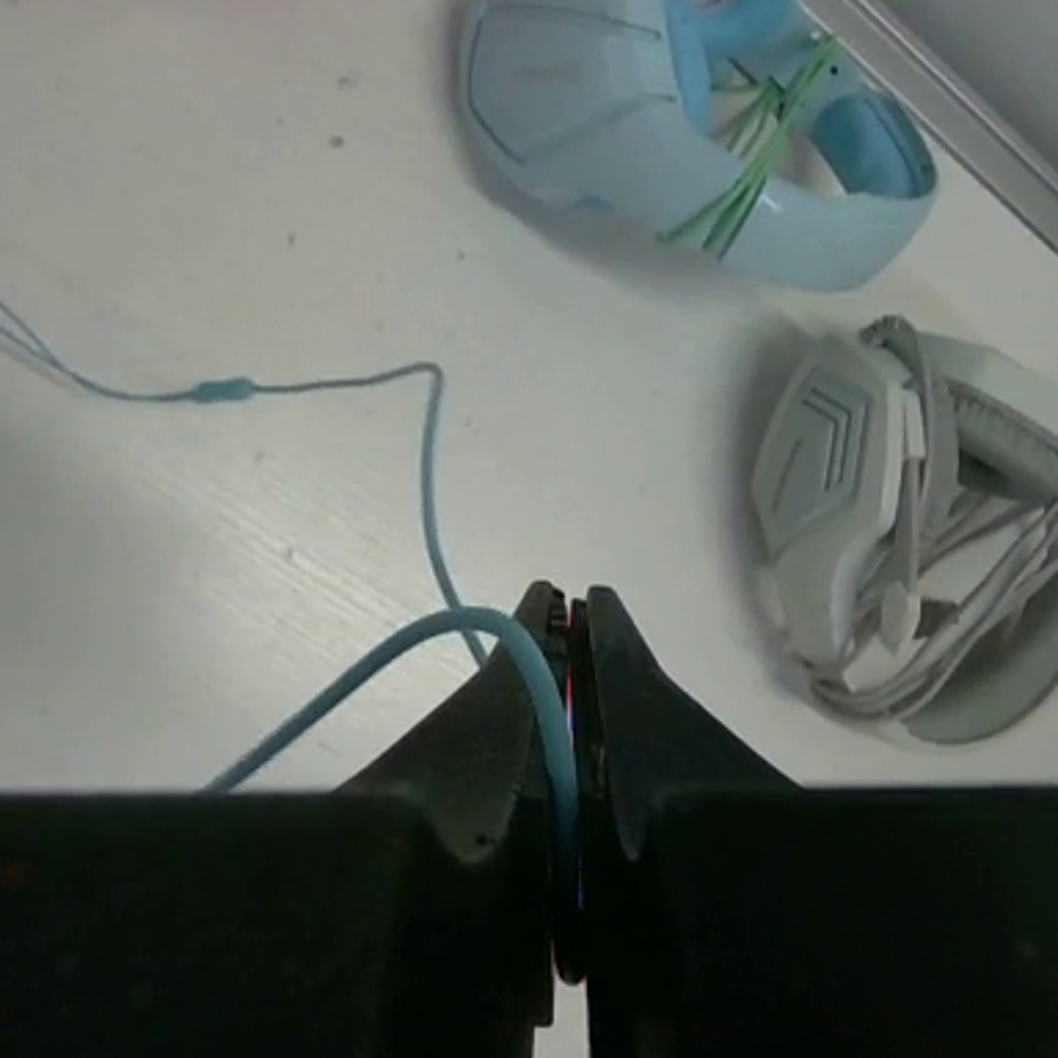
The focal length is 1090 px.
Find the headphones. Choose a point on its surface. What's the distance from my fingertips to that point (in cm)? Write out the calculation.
Where the fingertips would meet: at (566, 605), depth: about 14.9 cm
Headphones: at (918, 455), depth: about 44.8 cm
Ahead = object depth - fingertip depth = 44.8 - 14.9 = 29.9 cm
Right of the fingertips: about 14.2 cm
Down from the fingertips: about -1.4 cm
Straight-line distance = sqrt(ahead^2 + right^2 + down^2) = sqrt(29.9^2 + 14.2^2 + (-1.4)^2) = 33.1 cm
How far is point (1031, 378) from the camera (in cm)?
48.6
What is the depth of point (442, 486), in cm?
46.6
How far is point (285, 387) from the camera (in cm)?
44.1
